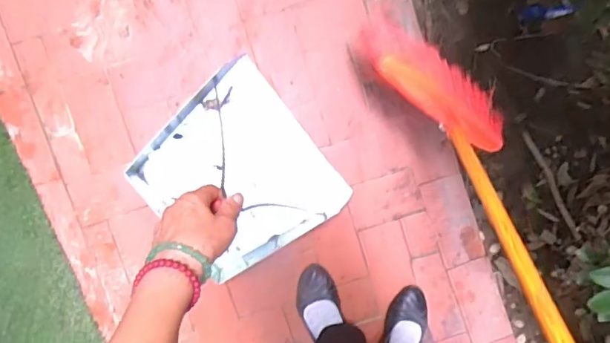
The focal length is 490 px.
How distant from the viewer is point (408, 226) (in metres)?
1.027

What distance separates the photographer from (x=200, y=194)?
45.5 centimetres

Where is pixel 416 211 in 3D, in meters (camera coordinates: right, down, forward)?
(0.235, 0.085, 1.025)

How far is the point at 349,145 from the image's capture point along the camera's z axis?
99.7cm

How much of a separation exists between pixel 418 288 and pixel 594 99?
1.809ft

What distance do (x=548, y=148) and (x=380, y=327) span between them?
0.535 meters

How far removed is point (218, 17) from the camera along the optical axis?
94.9 cm

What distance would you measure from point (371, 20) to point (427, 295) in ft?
1.917

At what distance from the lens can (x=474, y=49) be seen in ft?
3.351

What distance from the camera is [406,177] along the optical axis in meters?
1.012

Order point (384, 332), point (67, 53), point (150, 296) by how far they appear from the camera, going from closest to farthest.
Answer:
point (150, 296) → point (67, 53) → point (384, 332)

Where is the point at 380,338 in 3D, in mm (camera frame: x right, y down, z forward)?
(161, 358, 1045)

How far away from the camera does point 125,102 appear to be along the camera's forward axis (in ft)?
3.088

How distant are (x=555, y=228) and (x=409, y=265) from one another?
0.343m

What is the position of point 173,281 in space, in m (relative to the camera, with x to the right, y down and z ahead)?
(-0.099, 0.083, 0.368)

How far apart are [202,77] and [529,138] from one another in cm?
70.7

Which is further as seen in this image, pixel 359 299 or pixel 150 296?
pixel 359 299

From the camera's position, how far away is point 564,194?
1.078m

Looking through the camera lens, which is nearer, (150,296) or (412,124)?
(150,296)

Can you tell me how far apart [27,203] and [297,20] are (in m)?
0.636

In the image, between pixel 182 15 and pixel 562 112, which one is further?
pixel 562 112

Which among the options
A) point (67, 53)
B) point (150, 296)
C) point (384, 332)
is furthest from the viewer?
point (384, 332)

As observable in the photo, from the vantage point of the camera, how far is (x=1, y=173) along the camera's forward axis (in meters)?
0.927
